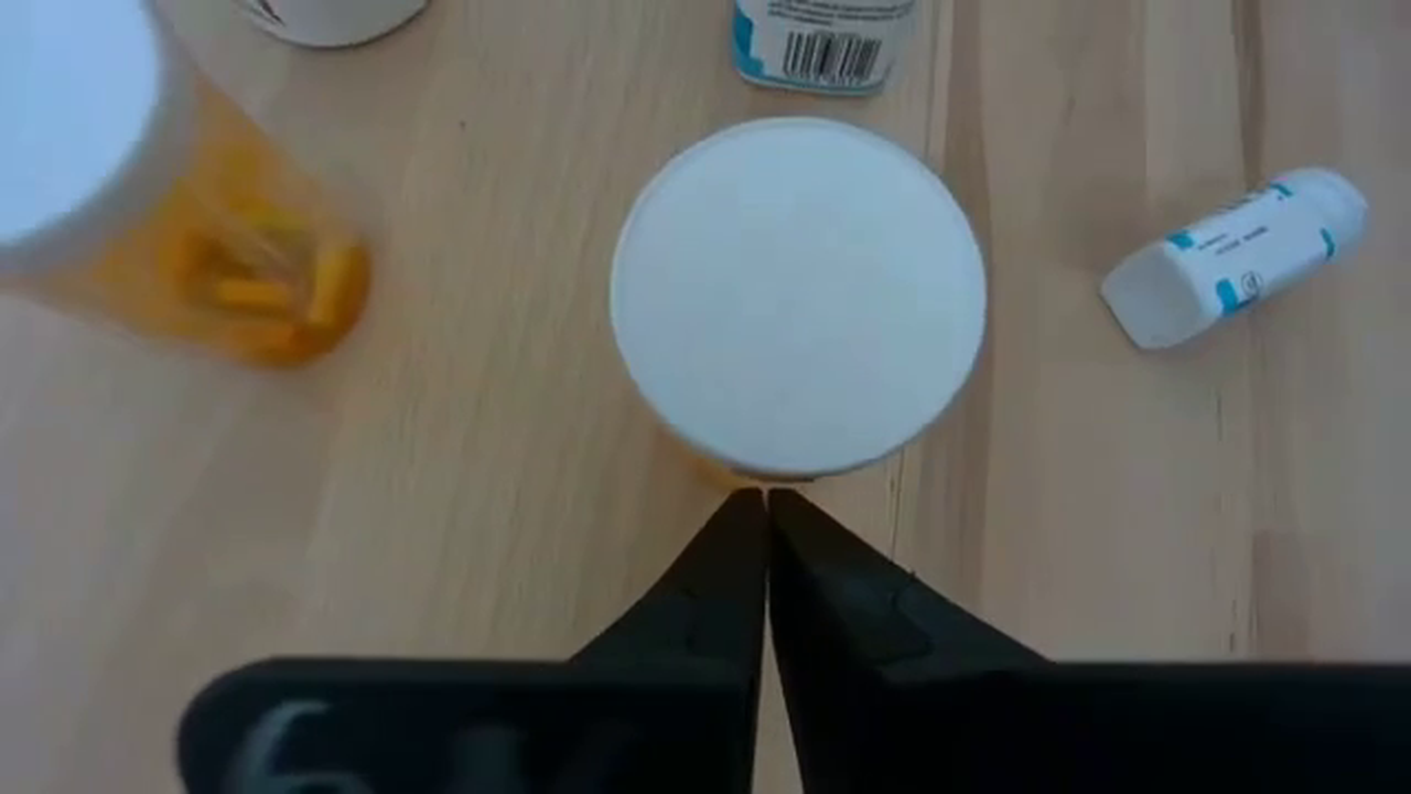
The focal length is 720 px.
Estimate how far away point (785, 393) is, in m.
0.080
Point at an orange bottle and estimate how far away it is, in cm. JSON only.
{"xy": [173, 234], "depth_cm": 9.9}
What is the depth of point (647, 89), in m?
0.161
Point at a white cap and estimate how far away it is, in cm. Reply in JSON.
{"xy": [801, 272], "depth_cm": 8.3}
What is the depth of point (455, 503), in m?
0.142
